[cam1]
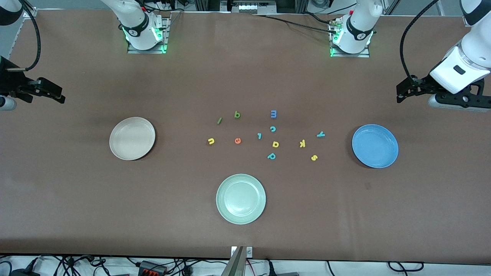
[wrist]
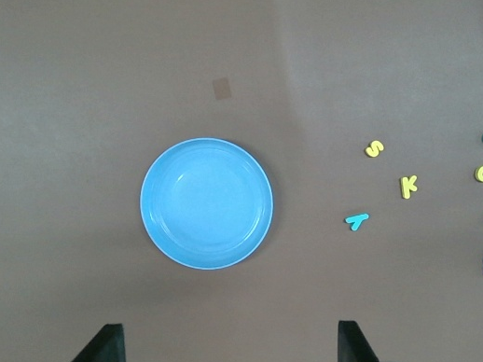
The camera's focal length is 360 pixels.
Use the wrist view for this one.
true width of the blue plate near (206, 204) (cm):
19.9
